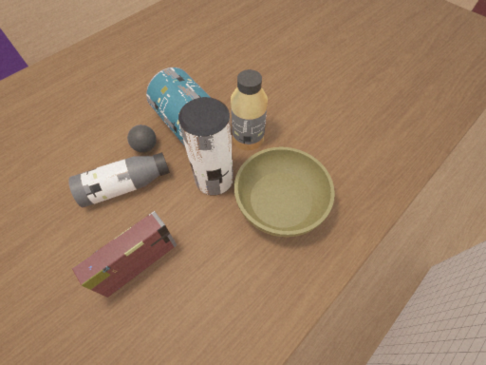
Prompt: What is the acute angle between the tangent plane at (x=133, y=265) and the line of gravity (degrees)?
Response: 0 deg

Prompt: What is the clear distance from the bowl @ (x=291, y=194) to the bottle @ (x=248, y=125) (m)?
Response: 0.031 m

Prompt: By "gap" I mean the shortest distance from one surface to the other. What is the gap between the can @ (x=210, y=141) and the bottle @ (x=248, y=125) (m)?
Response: 0.038 m

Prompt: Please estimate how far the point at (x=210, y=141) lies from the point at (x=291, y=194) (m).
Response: 0.150 m

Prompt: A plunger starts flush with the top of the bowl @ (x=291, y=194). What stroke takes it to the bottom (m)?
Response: 0.031 m

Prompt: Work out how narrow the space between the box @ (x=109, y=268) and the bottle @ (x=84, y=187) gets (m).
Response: 0.068 m

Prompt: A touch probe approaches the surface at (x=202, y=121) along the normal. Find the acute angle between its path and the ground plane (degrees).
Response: 90 deg

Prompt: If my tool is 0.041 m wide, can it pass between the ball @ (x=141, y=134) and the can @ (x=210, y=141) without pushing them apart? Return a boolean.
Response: true

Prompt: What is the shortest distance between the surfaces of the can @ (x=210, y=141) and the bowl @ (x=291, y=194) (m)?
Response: 0.009 m

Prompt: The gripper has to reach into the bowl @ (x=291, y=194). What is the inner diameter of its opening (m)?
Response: 0.115 m

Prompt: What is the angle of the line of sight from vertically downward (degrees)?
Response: 30 deg

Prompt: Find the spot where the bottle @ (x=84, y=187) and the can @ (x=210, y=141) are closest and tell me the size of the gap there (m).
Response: 0.033 m

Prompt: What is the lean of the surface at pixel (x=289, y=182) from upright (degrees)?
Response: 90 deg

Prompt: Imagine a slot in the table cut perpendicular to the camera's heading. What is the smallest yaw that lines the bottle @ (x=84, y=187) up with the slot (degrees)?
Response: 23 deg

